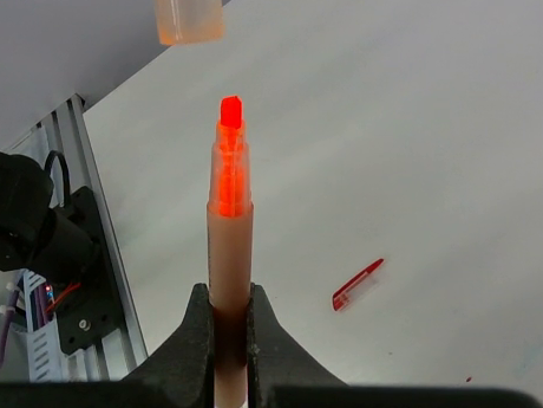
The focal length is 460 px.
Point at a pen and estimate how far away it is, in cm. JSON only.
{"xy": [230, 202], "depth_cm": 10.1}
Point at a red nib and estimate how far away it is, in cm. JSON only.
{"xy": [230, 103], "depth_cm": 9.2}
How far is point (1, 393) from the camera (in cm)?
3.5
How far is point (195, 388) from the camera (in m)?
0.073
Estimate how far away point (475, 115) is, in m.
0.366
